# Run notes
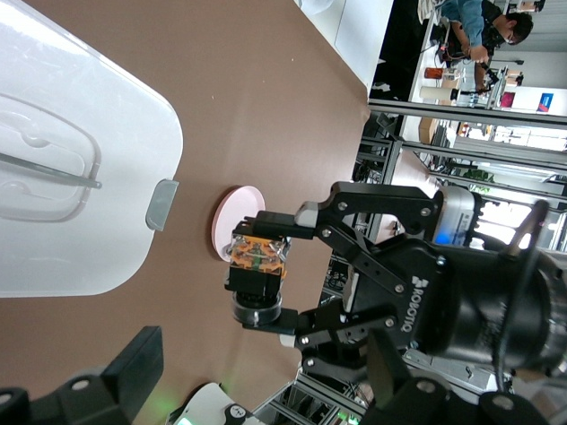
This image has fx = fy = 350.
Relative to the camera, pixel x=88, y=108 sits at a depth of 0.327 m.
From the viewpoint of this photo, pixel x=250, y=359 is 1.053 m away.
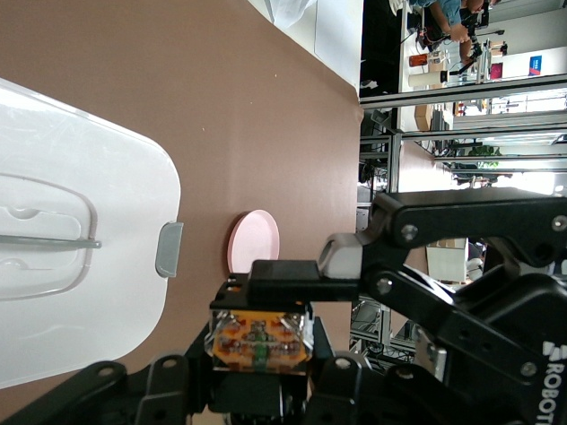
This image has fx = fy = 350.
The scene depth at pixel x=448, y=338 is 0.120 m.
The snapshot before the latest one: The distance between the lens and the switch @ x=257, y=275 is 0.241 m.
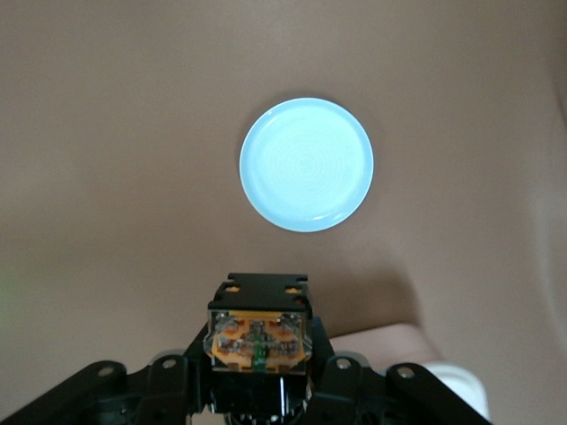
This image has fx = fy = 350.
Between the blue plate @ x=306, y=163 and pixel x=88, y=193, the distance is 0.326 m.
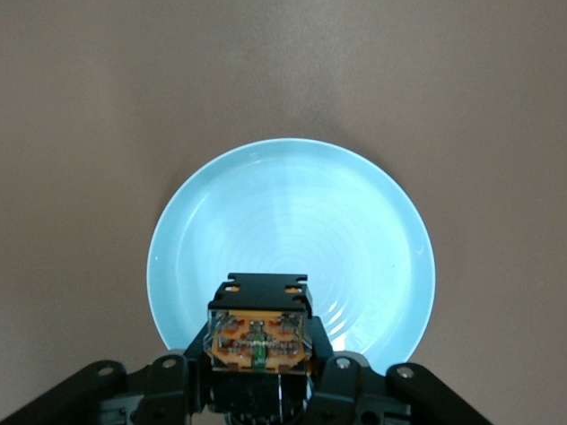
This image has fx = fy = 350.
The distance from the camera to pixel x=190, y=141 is 0.234 m.
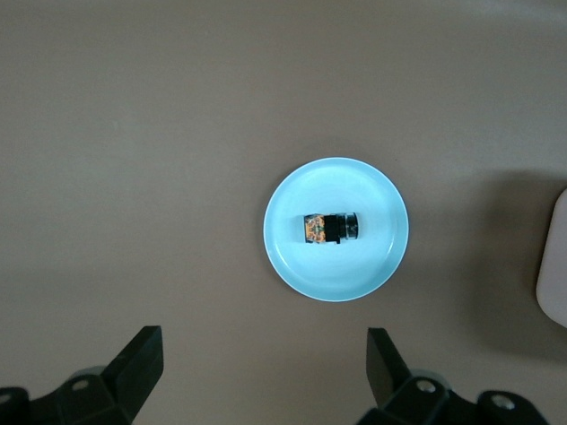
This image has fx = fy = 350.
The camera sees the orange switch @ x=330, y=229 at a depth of 0.429 m.
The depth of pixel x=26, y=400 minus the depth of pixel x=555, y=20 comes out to -0.347 m.
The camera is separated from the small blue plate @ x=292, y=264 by 0.461 m.
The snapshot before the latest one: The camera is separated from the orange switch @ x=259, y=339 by 0.118 m.
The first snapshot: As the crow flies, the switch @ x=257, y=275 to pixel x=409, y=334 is 0.109 m.
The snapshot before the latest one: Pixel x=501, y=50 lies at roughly 0.219 m from the camera.
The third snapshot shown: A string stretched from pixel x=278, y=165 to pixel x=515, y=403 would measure 0.588 m.
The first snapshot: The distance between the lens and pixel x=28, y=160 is 0.295 m.
